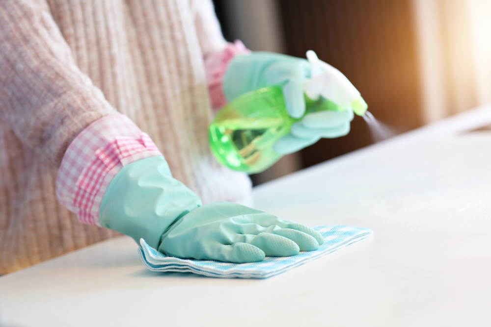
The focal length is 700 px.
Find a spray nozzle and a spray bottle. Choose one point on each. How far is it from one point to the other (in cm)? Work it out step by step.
Spray nozzle: pixel (332, 86), depth ≈ 82.2 cm
Spray bottle: pixel (272, 118), depth ≈ 91.7 cm
Gap across the image ≈ 7.5 cm
Depth gap = 91.7 - 82.2 = 9.5 cm
Distance = √(gap across the image² + depth gap²) = √(7.5² + 9.5²) = 12.1 cm
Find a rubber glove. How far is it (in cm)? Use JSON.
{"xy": [195, 221], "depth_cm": 68.1}
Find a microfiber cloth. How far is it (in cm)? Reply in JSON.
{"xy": [254, 269], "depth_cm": 59.7}
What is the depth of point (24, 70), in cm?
79.3
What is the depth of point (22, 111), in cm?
80.5
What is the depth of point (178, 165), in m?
0.965
